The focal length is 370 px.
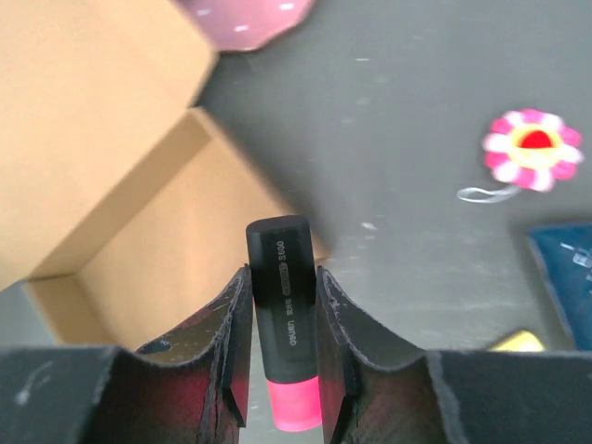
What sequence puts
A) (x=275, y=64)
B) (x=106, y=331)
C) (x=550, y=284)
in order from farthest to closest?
(x=106, y=331) > (x=275, y=64) > (x=550, y=284)

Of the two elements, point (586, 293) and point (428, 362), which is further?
point (586, 293)

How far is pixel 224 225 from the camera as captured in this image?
38.9 centimetres

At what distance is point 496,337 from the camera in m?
0.321

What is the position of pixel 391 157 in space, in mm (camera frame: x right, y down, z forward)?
(91, -61, 350)

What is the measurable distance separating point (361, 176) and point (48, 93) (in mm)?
301

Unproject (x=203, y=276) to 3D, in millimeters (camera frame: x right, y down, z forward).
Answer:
(-100, 59, 392)

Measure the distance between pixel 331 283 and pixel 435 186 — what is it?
0.820ft

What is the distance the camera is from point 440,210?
0.337 meters

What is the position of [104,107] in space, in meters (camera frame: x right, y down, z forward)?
(-0.176, -0.105, 0.334)

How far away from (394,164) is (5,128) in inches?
14.50

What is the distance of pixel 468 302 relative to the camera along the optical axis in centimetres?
32.8

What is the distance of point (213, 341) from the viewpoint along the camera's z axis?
78 millimetres

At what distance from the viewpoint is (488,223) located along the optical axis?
0.327 meters

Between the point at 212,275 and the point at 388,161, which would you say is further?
the point at 212,275

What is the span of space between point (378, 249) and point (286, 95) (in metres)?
0.183

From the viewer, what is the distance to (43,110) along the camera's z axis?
13.18 inches

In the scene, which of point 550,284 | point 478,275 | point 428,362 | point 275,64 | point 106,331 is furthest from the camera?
point 106,331

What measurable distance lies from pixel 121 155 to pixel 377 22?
28.0 cm

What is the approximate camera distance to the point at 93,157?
345 mm

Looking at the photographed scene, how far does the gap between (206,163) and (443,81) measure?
25.2 centimetres

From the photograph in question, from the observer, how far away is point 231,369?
0.074m
